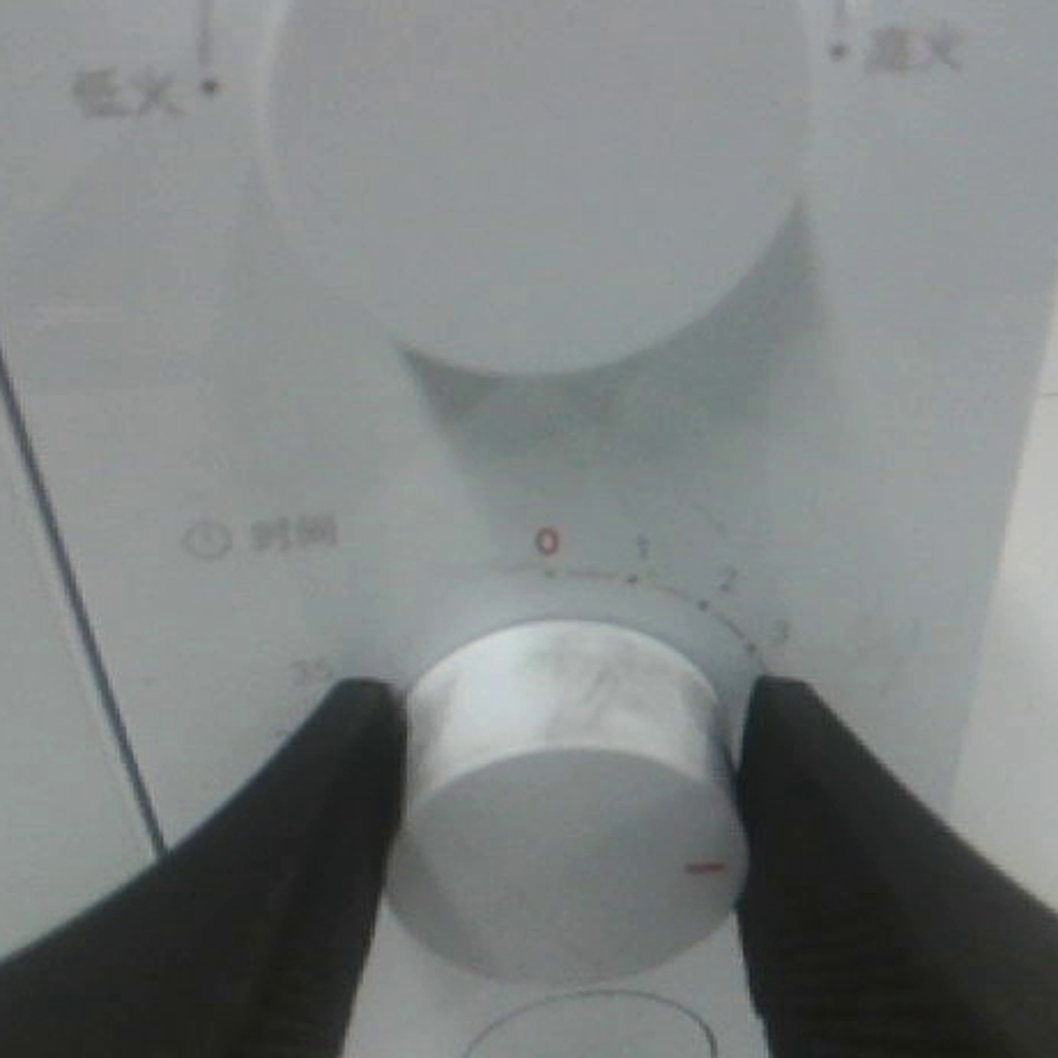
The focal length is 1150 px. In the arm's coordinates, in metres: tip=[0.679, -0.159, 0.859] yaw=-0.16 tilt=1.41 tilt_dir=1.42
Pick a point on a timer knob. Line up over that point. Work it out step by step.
Timer knob: pixel (557, 840)
Spot straight below the gripper: (567, 763)
Offset right in the picture ≈ -0.001 m
Offset up in the picture ≈ -0.014 m
Picture right, in the arm's axes = (cos(yaw), sin(yaw)) = (cos(-0.16), sin(-0.16)) = (0.987, -0.159)
Picture up, in the arm's axes = (-sin(yaw), cos(yaw)) = (0.159, 0.987)
Move = offset right × picture right + offset up × picture up = -0.001 × (0.987, -0.159) + (-0.014) × (0.159, 0.987) = (-0.003, -0.014) m
Goal = tip + move = (0.679, -0.159) + (-0.003, -0.014) = (0.676, -0.173) m
Distance to move = √((-0.003)² + (-0.014)²) = 0.014 m
Lined up to begin with (within 0.02 m)? 0.014 < 0.02, so yes
